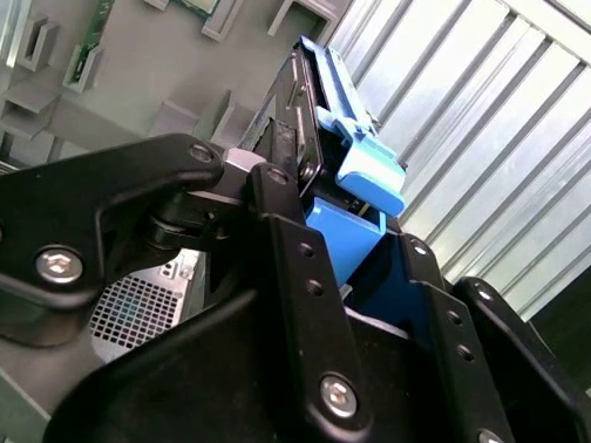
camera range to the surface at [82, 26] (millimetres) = 341
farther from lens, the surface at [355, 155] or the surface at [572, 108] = surface at [572, 108]
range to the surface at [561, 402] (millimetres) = 92
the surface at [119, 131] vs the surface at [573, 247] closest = surface at [119, 131]
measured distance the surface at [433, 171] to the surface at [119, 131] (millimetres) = 285
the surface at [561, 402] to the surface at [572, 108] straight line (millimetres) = 393
